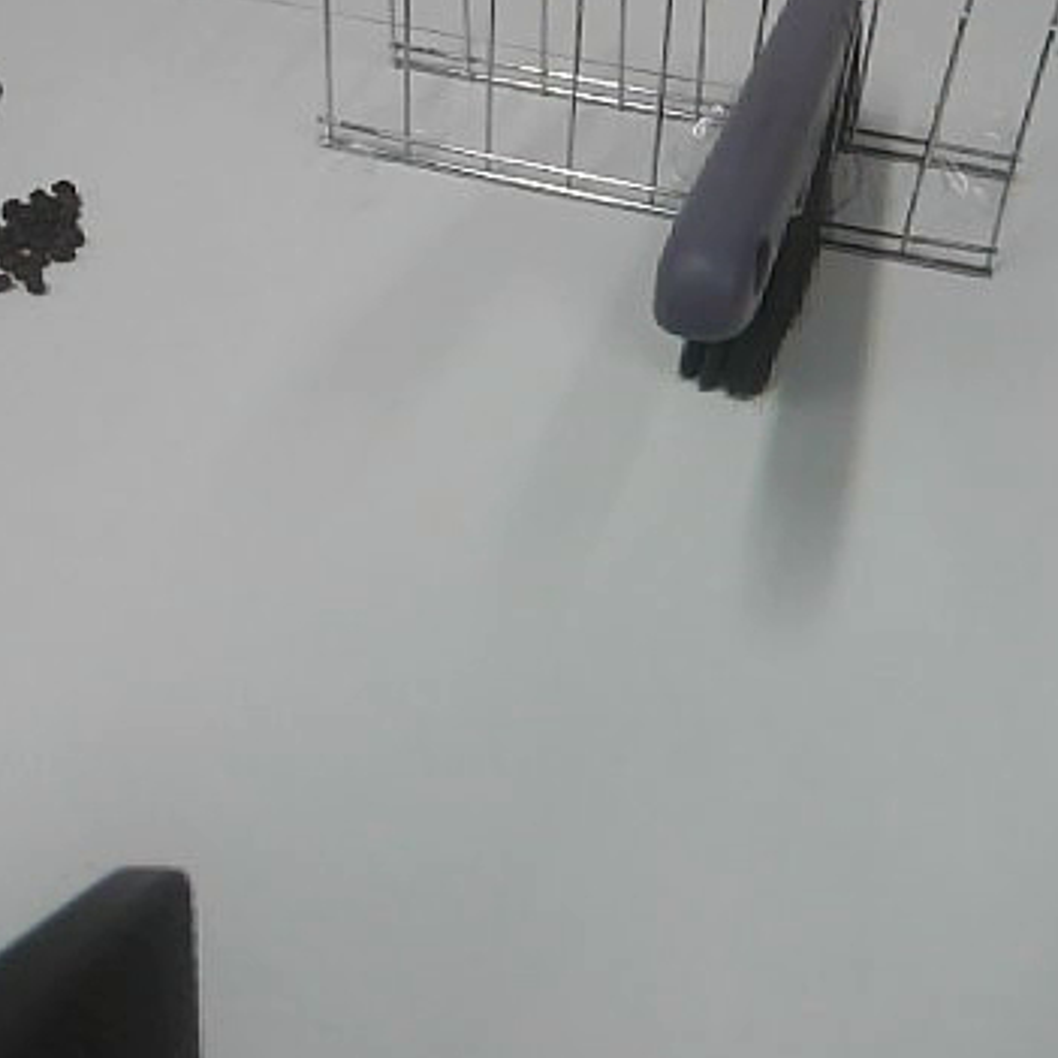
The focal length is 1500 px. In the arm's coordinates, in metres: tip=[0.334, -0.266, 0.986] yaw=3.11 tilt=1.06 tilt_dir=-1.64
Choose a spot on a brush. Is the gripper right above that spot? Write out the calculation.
Brush: at (755, 164)
Going straight down, the gripper lands: below the picture
Offset right in the picture ≈ 0.045 m
Offset up in the picture ≈ 0.327 m
Picture right, in the arm's axes = (cos(yaw), sin(yaw)) = (cos(3.11), sin(3.11)) = (-1.000, 0.032)
Picture up, in the arm's axes = (-sin(yaw), cos(yaw)) = (-0.032, -1.000)
Move = offset right × picture right + offset up × picture up = 0.045 × (-1.000, 0.032) + 0.327 × (-0.032, -1.000) = (-0.055, -0.326) m
Goal = tip + move = (0.334, -0.266) + (-0.055, -0.326) = (0.279, -0.592) m
Length of the move = √((-0.055)² + (-0.326)²) = 0.331 m
Lined up (within 0.02 m)? 0.331 ≥ 0.02, so no
